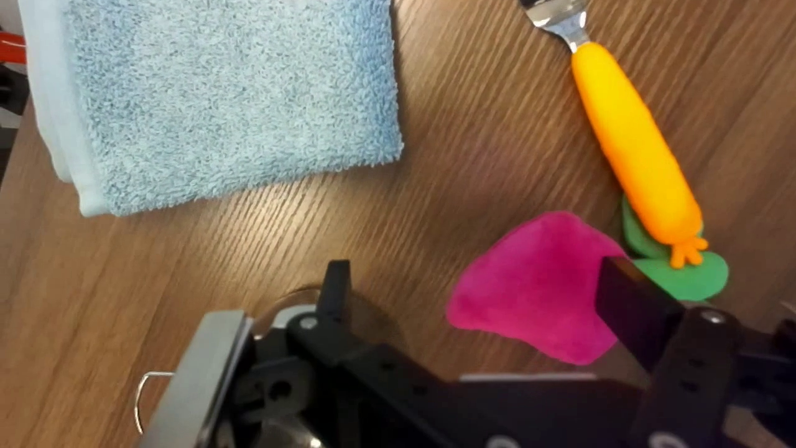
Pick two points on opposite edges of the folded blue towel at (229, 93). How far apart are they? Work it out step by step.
Actual size ≈ 16.3 cm
Edges: (35, 111), (395, 78)
Size in pixels = √((395 − 35)² + (111 − 78)²) = 362 px
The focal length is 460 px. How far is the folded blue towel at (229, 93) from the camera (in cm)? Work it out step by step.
Depth = focal length × actual size / size in pixels = 460 × 16.3 / 362 = 20.7 cm
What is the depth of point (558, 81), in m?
0.20
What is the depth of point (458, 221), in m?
0.21
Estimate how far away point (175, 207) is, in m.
0.23
